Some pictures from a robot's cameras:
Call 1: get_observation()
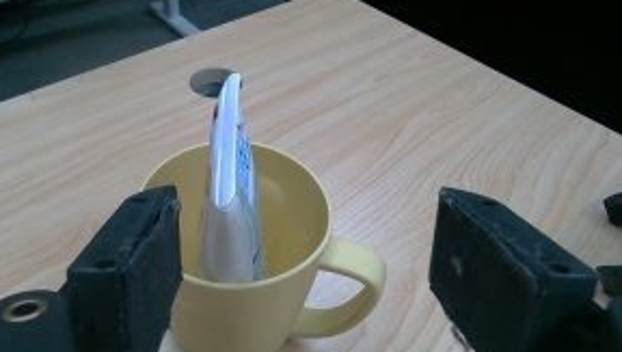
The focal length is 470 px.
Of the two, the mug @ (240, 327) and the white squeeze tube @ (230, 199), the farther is the mug.
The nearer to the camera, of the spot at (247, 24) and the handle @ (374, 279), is the handle @ (374, 279).
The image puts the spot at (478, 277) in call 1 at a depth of 0.087 m.
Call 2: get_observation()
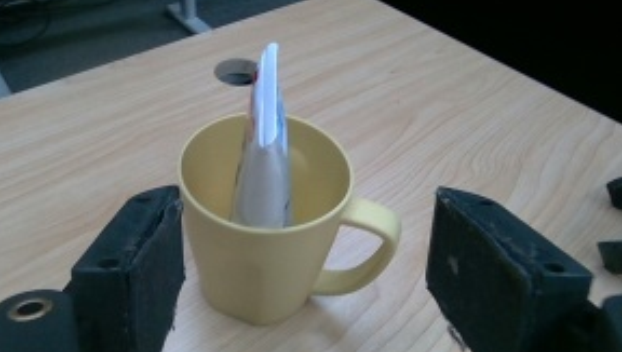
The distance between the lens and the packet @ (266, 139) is 0.161 m.
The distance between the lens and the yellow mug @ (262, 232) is 0.202 m.
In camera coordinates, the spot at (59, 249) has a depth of 0.294 m.
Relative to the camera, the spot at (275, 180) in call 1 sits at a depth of 0.242 m.
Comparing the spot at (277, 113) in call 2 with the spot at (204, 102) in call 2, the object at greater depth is the spot at (204, 102) in call 2.
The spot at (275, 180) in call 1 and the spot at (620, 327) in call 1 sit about 0.188 m from each other.
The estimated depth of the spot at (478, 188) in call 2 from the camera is 0.391 m.
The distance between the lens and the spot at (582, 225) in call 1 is 0.370 m.
